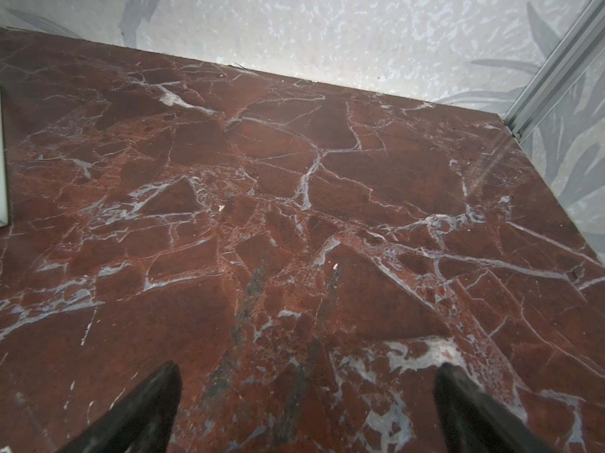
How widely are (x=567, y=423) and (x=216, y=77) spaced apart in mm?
437

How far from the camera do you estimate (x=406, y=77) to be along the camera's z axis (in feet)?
1.262

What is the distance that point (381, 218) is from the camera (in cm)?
22.7

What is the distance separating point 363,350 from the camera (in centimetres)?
16.0

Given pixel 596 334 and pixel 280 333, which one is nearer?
pixel 280 333

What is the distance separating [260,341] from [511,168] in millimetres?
335

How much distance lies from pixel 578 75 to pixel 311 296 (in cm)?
46.0

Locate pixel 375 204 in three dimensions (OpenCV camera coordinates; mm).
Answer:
(67, -19, 236)

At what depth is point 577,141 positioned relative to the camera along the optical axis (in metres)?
0.332

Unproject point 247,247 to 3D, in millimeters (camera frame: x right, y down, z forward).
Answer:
(-42, 15, 192)

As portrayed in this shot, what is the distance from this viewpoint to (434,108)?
36.3 centimetres

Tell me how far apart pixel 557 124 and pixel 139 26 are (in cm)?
60.5

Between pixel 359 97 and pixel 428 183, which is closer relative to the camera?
pixel 428 183

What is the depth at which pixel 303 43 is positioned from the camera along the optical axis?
366mm

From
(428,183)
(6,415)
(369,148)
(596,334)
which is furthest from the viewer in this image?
(369,148)

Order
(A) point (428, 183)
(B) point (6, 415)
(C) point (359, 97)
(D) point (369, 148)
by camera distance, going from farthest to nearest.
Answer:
(C) point (359, 97) → (D) point (369, 148) → (A) point (428, 183) → (B) point (6, 415)

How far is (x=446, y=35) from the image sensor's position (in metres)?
0.348

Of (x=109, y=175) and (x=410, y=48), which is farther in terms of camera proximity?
(x=410, y=48)

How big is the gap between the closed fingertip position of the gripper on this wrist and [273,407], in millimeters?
61

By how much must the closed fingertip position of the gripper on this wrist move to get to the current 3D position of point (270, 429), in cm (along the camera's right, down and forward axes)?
(-1.6, 4.7, 3.7)

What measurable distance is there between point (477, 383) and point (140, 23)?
1.753 ft

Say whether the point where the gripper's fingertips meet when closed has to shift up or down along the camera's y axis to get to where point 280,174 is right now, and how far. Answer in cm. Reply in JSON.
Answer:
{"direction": "up", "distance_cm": 9.7}

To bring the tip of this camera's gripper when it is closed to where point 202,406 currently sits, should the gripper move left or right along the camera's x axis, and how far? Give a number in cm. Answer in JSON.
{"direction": "left", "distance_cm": 5.2}

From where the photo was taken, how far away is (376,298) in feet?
0.596

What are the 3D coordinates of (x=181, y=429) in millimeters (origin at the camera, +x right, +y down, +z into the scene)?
(-60, 95, 127)

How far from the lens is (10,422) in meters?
0.120

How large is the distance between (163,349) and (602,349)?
29.8 centimetres
